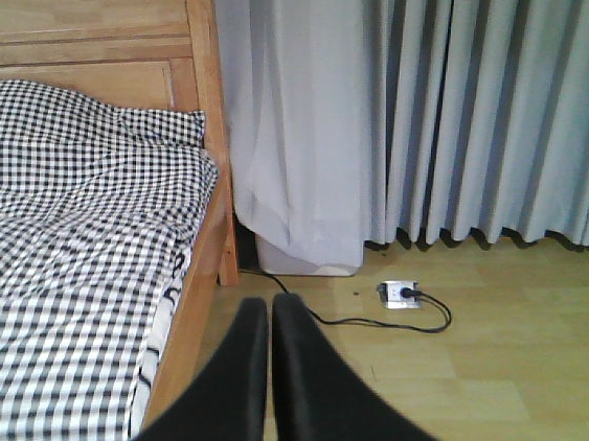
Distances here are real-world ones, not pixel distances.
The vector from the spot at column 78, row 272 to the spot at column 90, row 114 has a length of 0.67 meters.
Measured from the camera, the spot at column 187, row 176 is 1.21 meters away.
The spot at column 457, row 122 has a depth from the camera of 1.65 meters.
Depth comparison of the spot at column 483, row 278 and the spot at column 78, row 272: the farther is the spot at column 483, row 278.
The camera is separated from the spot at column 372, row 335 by 1.49 meters.
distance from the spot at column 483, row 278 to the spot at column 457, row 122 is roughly 0.51 meters
